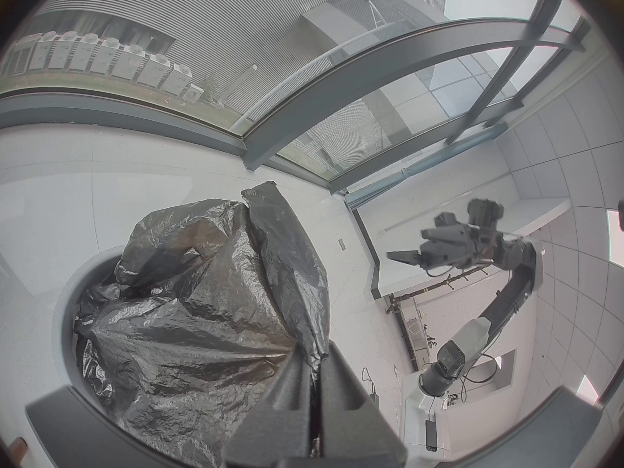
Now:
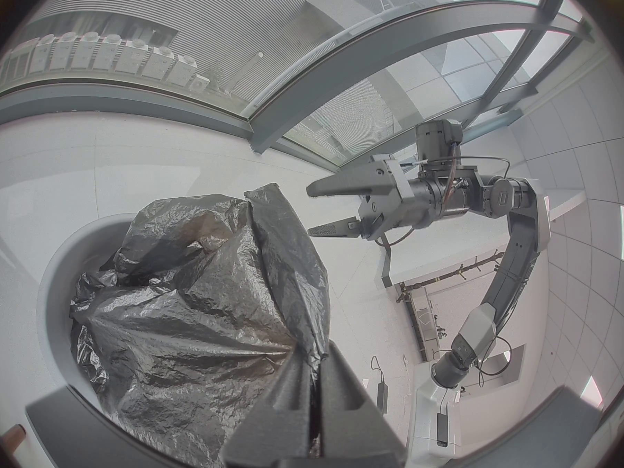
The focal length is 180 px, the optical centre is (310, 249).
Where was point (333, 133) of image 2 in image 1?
[323, 146]
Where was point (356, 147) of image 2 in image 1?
[346, 162]
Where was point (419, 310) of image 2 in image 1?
[408, 320]
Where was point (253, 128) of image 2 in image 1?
[246, 145]
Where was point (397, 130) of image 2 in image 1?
[387, 145]
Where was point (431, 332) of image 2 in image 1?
[421, 342]
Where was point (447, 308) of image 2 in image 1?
[436, 318]
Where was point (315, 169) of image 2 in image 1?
[306, 184]
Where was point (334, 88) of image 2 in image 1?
[326, 110]
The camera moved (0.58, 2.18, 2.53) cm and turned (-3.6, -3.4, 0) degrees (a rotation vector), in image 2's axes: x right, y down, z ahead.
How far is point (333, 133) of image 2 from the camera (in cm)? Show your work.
In image 1: (323, 146)
Lens distortion: too large to triangulate
Depth by eye ≈ 123.2 cm
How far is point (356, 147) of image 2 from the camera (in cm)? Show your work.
In image 1: (346, 162)
Lens distortion: too large to triangulate
Depth by eye ≈ 165.5 cm
